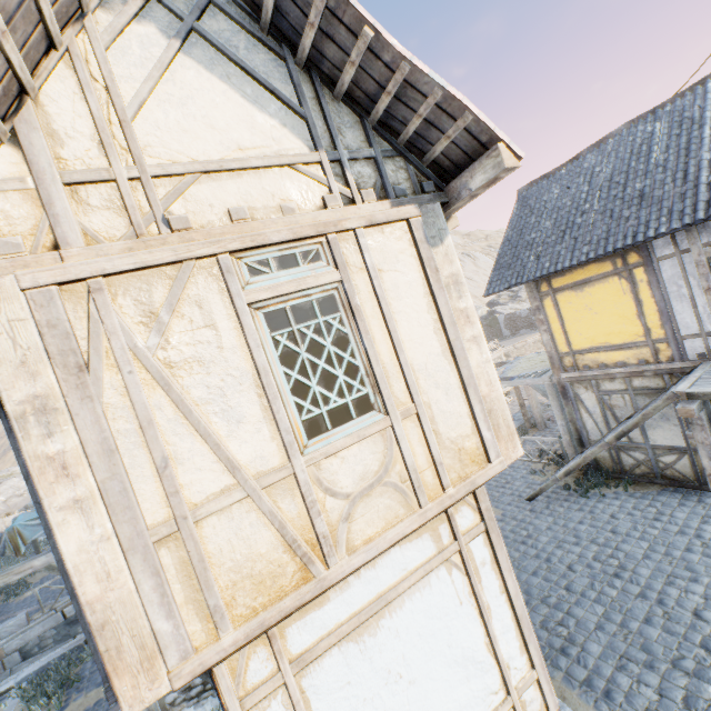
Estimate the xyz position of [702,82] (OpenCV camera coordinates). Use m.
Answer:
(8.00, -6.29, 8.20)

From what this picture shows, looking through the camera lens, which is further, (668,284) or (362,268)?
(668,284)

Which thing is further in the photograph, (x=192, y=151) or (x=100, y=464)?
(x=192, y=151)

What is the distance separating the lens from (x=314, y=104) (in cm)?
356

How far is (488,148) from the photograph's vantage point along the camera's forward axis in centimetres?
356

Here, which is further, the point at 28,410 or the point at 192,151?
the point at 192,151

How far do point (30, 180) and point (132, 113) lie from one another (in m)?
0.91

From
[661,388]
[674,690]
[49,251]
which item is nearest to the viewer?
[49,251]

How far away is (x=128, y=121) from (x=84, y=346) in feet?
5.92

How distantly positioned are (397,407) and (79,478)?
2506mm

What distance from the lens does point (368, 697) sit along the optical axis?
3205mm

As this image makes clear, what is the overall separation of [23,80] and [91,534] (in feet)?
10.2

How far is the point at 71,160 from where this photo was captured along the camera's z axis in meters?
2.64

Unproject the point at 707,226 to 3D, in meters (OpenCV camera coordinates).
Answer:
(6.78, -2.50, 6.86)

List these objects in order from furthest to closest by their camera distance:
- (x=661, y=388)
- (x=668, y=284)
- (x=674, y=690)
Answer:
(x=661, y=388)
(x=668, y=284)
(x=674, y=690)

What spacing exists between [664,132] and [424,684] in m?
11.7

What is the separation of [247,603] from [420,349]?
2.62m

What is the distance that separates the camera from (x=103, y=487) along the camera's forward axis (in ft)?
7.82

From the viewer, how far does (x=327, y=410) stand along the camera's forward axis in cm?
314

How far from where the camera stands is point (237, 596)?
2.68m

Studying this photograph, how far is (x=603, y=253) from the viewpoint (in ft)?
25.8

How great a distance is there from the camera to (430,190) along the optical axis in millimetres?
3998

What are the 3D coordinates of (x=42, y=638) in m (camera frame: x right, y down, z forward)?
(-11.34, 10.25, 12.89)
